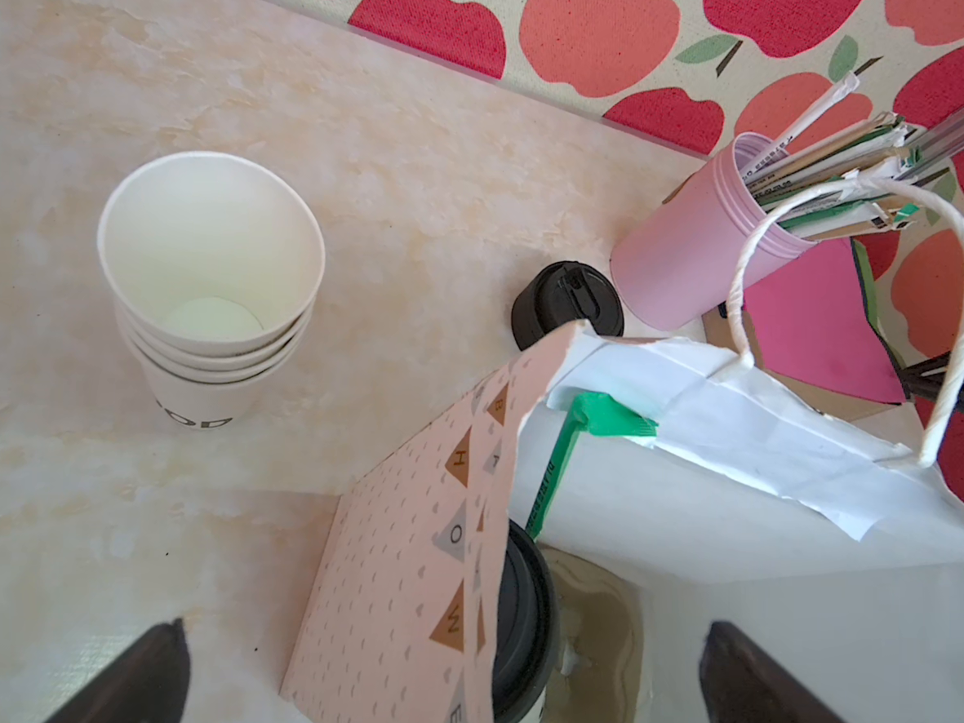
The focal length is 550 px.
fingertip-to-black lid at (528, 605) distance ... 128 millimetres
